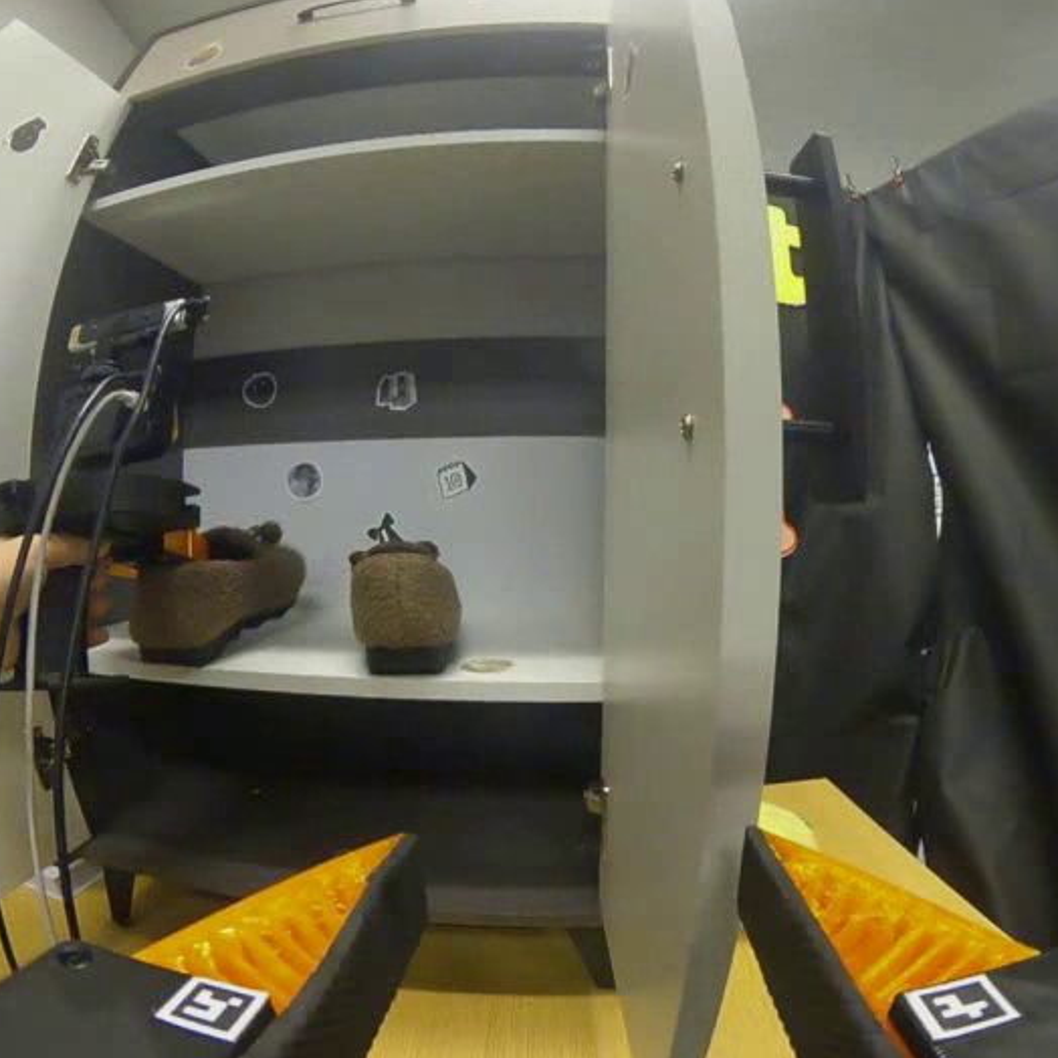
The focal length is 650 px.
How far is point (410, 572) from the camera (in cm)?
42.5
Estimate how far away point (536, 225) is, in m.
0.558
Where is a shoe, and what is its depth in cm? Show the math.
Pixel: (406, 612)
Endpoints: (350, 601), (459, 601)
Size in the image = 459 - 350 = 109 px
Actual size ≈ 7.6 cm
Depth = focal length * actual size / size in the image = 650 * 7.6 / 109 = 45.3 cm
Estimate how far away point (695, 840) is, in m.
0.164
